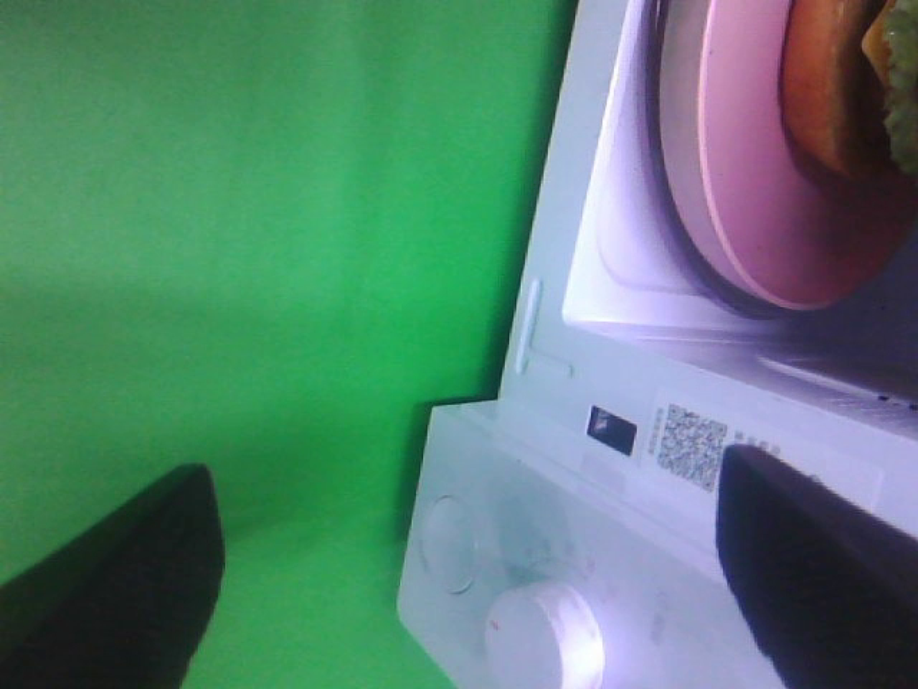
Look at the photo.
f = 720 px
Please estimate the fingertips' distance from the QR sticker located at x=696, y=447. 10.0 cm, roughly.
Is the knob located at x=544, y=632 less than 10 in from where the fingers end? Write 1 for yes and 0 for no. 1
